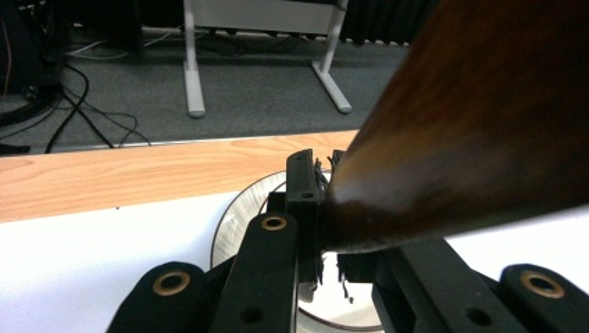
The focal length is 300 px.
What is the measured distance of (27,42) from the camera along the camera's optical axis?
1039 millimetres

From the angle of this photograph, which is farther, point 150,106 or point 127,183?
point 150,106

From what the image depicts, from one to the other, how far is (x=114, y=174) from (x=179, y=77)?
1381 mm

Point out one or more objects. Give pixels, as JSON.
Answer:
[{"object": "brown spoon", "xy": [473, 131]}]

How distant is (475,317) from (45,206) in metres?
0.333

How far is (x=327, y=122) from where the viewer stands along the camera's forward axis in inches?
58.93

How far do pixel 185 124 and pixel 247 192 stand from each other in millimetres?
1150

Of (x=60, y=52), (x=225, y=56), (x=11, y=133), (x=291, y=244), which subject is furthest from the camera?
(x=225, y=56)

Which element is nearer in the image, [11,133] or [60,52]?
[11,133]

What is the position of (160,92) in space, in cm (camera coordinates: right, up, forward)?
(-63.5, 35.3, 142.1)

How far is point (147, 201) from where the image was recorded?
291mm

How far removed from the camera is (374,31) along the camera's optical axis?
7.250 ft

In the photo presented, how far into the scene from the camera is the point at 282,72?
176.7 centimetres

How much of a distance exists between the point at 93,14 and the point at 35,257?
62.46 inches

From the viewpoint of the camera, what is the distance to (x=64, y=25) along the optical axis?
1.464 m

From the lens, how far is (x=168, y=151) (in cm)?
34.2

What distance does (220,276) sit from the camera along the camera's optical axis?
0.068 metres

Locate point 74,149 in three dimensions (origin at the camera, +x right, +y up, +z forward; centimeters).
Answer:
(-80.9, 6.5, 109.8)
